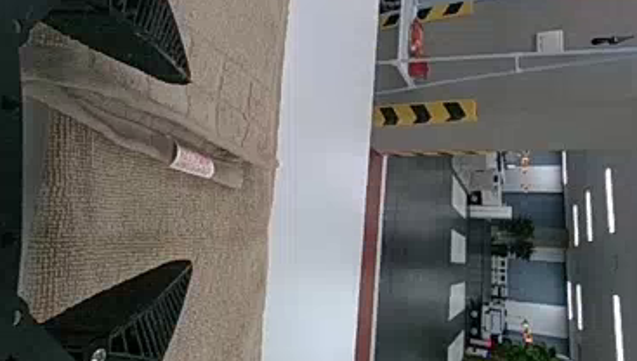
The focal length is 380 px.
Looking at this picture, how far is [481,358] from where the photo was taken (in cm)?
752.3

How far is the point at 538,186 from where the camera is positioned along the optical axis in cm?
1151.2

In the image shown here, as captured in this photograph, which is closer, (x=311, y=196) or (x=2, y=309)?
(x=2, y=309)

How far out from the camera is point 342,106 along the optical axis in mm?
449

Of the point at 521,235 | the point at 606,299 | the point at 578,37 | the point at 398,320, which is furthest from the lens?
the point at 521,235

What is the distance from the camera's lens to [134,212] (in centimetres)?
20.3

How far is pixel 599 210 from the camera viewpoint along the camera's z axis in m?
7.707

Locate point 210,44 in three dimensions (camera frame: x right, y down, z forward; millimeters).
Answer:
(-69, -88, 244)

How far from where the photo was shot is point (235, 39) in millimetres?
263

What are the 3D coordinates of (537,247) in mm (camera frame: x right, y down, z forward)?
(7202, 2199, 12063)

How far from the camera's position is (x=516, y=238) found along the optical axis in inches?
483.44

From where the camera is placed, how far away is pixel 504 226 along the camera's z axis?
1240.1 centimetres

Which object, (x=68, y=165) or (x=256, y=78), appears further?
(x=256, y=78)

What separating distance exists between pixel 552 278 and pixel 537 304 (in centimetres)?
98.1

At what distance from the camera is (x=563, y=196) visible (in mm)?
11631

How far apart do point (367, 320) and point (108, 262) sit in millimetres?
2928

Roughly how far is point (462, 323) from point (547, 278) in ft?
21.585

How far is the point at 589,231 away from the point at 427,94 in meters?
9.019

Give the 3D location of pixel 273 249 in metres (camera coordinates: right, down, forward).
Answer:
(-0.038, 0.058, 0.324)

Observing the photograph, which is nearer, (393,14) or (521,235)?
(393,14)

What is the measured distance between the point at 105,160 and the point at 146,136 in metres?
0.024

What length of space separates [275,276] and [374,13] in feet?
1.350

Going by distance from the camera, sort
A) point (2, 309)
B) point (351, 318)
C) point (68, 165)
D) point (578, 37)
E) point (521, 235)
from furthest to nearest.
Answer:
point (521, 235) → point (578, 37) → point (351, 318) → point (68, 165) → point (2, 309)
